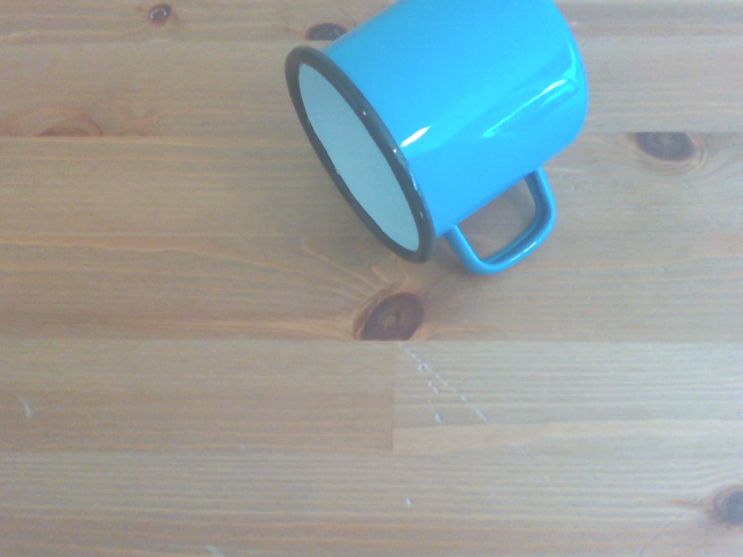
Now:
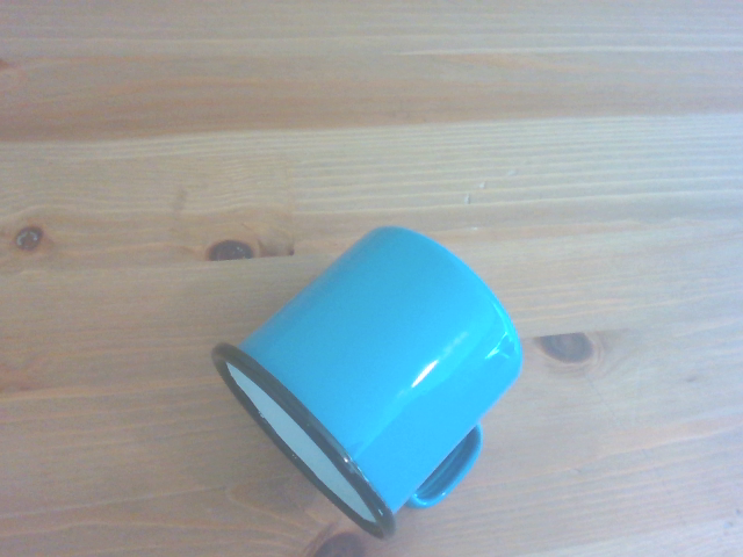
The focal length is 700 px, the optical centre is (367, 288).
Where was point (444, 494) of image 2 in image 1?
[508, 263]
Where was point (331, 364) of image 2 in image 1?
[376, 48]
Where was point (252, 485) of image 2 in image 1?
[325, 239]
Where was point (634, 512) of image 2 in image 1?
[726, 319]
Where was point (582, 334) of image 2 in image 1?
[683, 134]
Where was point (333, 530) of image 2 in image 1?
[395, 289]
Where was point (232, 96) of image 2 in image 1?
out of view
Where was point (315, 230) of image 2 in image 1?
hidden
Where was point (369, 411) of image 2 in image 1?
[407, 89]
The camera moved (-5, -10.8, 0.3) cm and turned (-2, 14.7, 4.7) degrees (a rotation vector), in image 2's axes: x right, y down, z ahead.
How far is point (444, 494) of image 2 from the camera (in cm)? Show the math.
In image 1: (508, 263)
Lens distortion: small
With the camera's turn undone = (508, 263) rotated by (2, -14.7, -4.7) degrees = (323, 235)
Disparity in y = 235 - 494 = -259 px
Pixels from centre = 235 - 288 = -53 px
Depth = (focal length * move down - pixels from centre * move ahead) / disparity = (700 * (-10.8) - (-53) * 0.3) / (-259) = (-7560 - (-15.9)) / (-259) = -7544.1 / (-259) = 29.1 cm
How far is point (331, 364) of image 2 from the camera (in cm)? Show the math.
In image 1: (376, 48)
Lens distortion: small
With the camera's turn undone = (376, 48) rotated by (2, -14.7, -4.7) degrees = (170, 19)
Disparity in y = 19 - 364 = -345 px
Pixels from centre = 19 - 288 = -269 px
Depth = (focal length * move down - pixels from centre * move ahead) / disparity = (700 * (-10.8) - (-269) * 0.3) / (-345) = (-7560 - (-80.7)) / (-345) = -7479.3 / (-345) = 21.7 cm
